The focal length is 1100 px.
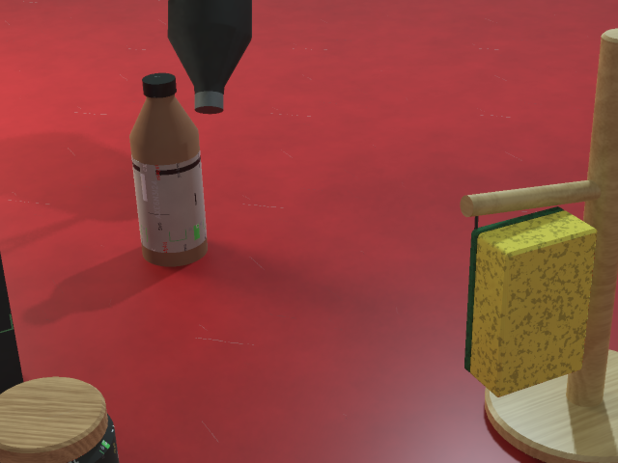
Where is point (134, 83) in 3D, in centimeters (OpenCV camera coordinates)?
(-23.7, -20.2, 149.6)

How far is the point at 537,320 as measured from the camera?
2.318ft

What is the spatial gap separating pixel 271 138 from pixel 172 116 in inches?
13.10

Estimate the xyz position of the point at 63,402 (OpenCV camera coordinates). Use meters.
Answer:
(-0.145, 0.101, 0.648)

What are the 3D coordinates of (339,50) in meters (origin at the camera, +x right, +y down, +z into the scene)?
(0.044, -0.261, 1.592)

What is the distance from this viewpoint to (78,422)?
0.631 metres

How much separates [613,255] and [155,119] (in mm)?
430

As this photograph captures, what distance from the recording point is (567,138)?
1.286 metres

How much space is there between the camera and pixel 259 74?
1.512 meters

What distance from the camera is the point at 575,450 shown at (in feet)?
2.521

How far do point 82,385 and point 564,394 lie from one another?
366mm

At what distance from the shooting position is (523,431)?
788mm

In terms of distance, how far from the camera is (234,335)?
934 millimetres

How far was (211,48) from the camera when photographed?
1120 millimetres

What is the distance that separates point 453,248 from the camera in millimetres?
1059
